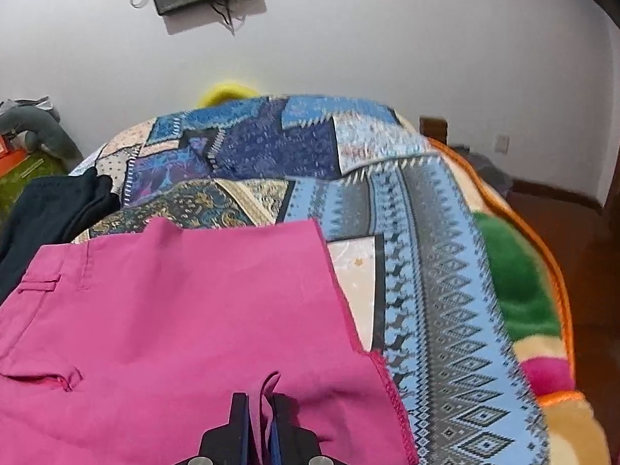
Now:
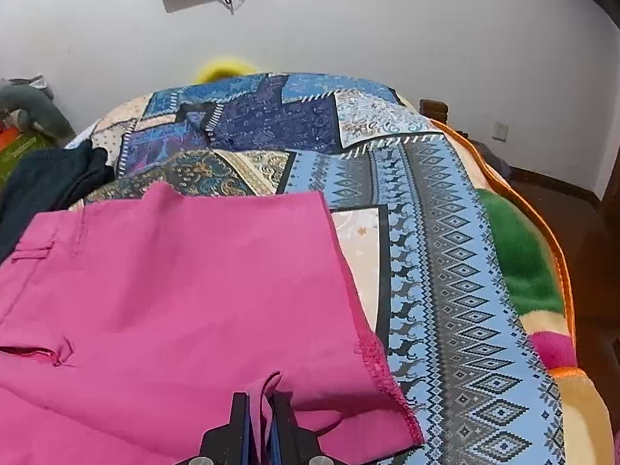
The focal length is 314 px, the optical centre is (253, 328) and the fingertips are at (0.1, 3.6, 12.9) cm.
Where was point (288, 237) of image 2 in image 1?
[286, 269]
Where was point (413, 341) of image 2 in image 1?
[405, 374]
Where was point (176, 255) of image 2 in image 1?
[178, 287]
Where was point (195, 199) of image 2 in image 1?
[196, 231]
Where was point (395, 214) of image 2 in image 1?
[391, 243]
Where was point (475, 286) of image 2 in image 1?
[469, 315]
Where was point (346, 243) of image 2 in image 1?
[342, 275]
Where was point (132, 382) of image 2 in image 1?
[136, 410]
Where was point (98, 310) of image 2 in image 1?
[104, 341]
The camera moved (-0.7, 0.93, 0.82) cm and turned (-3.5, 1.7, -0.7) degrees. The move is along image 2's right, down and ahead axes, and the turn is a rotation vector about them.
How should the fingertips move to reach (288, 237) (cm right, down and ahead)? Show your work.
Same point in image 1: (286, 269)
Lens distortion: too large to triangulate
Depth by eye ≈ 22.0 cm
Right of the camera ≈ 2.5 cm
Down from the camera ≈ -6.6 cm
Offset = (right, down, depth) − fingertips = (2.5, -6.6, 22.0) − (0.1, 3.6, 12.9) = (2.4, -10.2, 9.1) cm
Would the fingertips close on that exact spot? no
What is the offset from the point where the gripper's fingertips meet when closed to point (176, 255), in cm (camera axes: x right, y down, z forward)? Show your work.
Same point in image 1: (178, 287)
Lens distortion: too large to triangulate
Depth by eye ≈ 22.4 cm
Right of the camera ≈ -5.7 cm
Down from the camera ≈ -5.4 cm
Offset = (right, down, depth) − fingertips = (-5.7, -5.4, 22.4) − (0.1, 3.6, 12.9) = (-5.8, -9.0, 9.5) cm
Would the fingertips close on that exact spot? no
